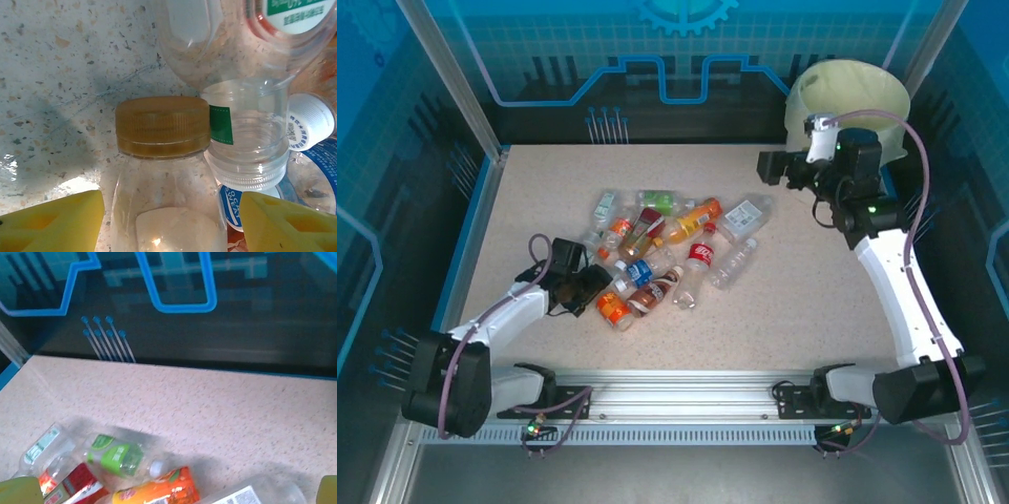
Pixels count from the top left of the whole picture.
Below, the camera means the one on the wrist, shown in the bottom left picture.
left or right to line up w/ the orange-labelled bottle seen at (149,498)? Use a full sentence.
Compared with the jaws, the orange-labelled bottle seen at (149,498) is off to the left.
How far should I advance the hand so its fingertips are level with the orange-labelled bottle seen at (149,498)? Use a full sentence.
The forward offset of the orange-labelled bottle seen at (149,498) from the gripper's fingertips along the gripper's pointing direction is 8.6 inches.
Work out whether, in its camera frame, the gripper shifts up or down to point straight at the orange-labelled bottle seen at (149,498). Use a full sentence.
Pointing the TCP at the orange-labelled bottle seen at (149,498) means moving it in the image down.
